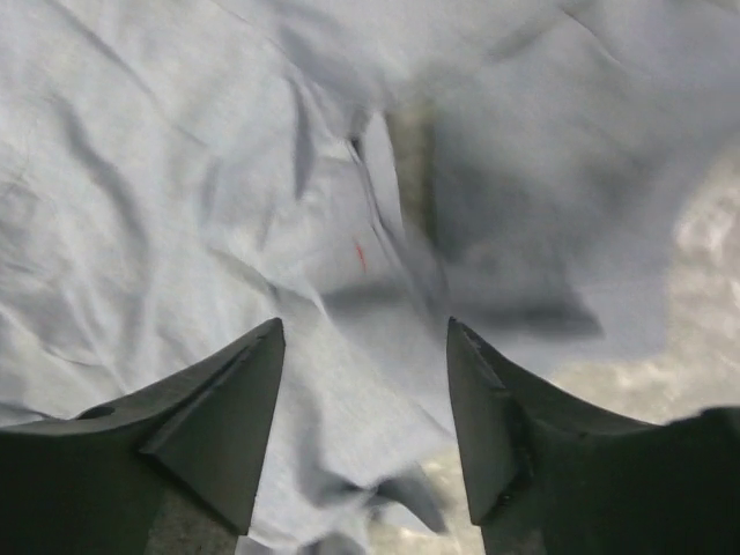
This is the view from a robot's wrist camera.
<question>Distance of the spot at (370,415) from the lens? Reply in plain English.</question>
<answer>I'd say 0.256 m.</answer>
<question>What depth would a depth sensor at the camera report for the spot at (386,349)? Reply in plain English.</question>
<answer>Around 0.246 m.</answer>
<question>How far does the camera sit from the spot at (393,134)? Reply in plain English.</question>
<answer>Around 0.231 m.</answer>
